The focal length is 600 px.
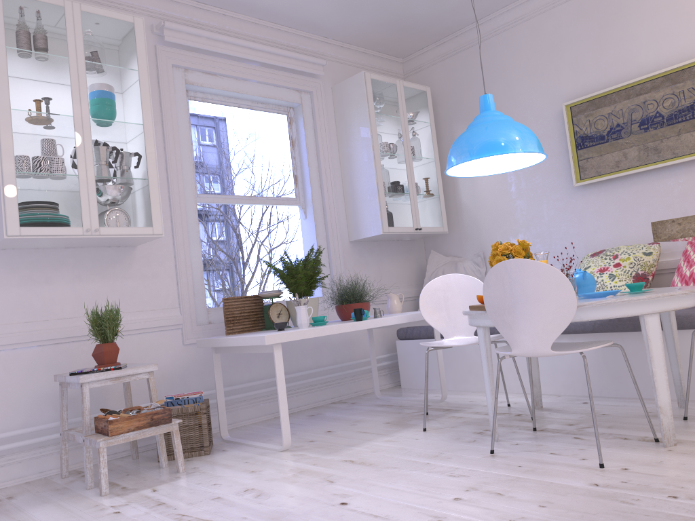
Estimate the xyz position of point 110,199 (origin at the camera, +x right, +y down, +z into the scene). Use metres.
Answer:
(-1.29, -0.33, 3.28)

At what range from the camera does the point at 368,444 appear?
10.2ft

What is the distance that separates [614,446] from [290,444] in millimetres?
1570

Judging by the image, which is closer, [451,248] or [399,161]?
[399,161]

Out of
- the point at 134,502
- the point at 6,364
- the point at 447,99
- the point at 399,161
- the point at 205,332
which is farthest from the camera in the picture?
the point at 447,99

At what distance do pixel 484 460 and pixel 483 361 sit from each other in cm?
50

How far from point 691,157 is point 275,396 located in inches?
126

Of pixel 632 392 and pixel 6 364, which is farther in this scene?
pixel 632 392

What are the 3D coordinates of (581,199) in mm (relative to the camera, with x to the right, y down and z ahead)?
(1738, -455, 4461)

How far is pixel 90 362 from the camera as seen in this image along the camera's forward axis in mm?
3484

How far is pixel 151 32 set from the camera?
401 cm

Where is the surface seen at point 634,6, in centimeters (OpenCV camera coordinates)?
(197, -175, 414)

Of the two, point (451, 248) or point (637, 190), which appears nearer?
point (637, 190)

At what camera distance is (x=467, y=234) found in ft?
17.2

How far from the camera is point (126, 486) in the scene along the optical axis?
2831 mm

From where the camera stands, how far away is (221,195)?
4373mm

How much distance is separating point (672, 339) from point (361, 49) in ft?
11.4

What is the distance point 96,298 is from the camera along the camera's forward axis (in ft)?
11.6

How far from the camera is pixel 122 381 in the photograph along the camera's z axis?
3.03 metres

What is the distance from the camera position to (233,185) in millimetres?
4461

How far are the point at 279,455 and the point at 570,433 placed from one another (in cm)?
144

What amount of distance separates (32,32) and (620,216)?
12.6ft

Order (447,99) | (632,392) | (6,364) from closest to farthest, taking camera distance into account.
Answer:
(6,364)
(632,392)
(447,99)
